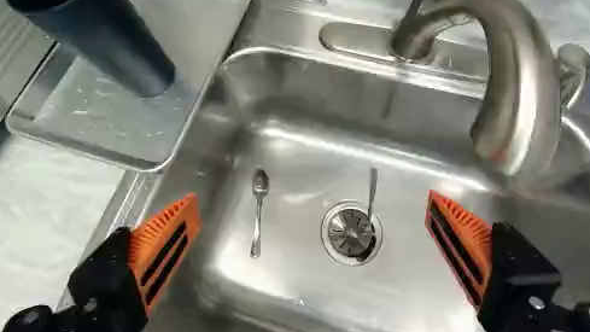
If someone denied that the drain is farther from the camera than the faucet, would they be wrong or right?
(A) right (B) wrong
(B) wrong
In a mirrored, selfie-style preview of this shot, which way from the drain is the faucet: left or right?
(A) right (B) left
(B) left
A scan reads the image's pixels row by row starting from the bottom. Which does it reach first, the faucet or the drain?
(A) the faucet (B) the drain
(B) the drain
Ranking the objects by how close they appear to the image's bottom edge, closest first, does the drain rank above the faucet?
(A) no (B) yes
(B) yes
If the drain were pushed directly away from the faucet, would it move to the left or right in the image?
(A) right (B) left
(B) left
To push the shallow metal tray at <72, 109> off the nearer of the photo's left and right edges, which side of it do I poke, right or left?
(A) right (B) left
(A) right
